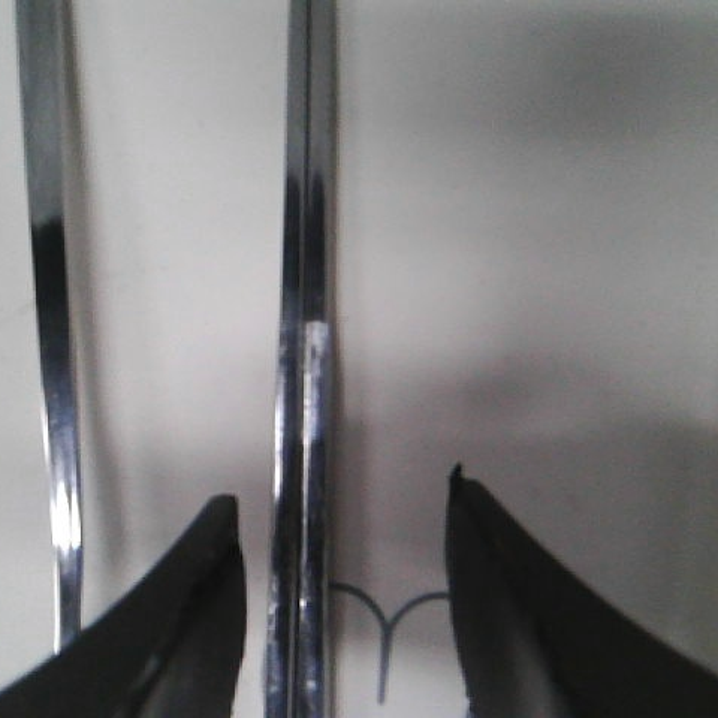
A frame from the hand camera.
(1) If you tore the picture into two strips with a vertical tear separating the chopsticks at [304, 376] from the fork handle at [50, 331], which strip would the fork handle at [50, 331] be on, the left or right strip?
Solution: Left
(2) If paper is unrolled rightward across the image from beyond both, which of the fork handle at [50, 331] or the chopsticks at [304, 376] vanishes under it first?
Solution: The fork handle
